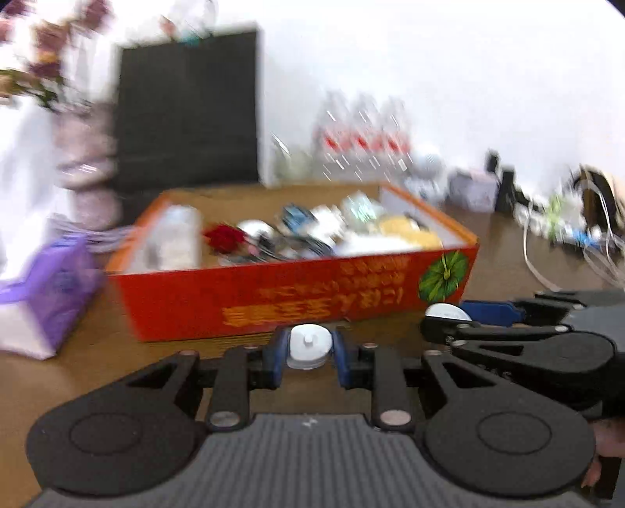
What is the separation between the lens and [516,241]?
0.454 metres

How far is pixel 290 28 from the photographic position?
0.429 metres

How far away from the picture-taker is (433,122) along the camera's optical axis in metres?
0.570

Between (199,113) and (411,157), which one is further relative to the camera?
(411,157)

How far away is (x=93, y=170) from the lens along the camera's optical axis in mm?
388

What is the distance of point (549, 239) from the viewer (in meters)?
0.472

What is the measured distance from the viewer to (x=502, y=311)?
18.3 cm

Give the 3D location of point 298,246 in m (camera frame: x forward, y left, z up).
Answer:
(0.370, 0.018, 0.019)

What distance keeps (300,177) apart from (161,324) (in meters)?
0.413

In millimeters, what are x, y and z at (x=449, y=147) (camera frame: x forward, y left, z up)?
(606, -329, 274)

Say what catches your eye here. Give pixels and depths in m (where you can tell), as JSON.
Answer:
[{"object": "red cardboard box", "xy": [312, 301], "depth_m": 0.237}, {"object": "brown table", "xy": [97, 363], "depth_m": 0.192}, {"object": "small white knobbed cap", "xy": [308, 343]}]

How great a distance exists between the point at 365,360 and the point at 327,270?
4.99 inches

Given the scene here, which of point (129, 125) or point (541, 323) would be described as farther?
point (129, 125)

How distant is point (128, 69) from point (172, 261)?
34.6cm

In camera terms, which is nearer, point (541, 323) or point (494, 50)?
point (541, 323)

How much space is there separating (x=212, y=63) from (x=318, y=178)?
11.70 inches

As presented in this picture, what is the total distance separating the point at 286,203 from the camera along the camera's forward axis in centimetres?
42.4

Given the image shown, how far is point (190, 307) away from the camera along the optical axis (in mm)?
213
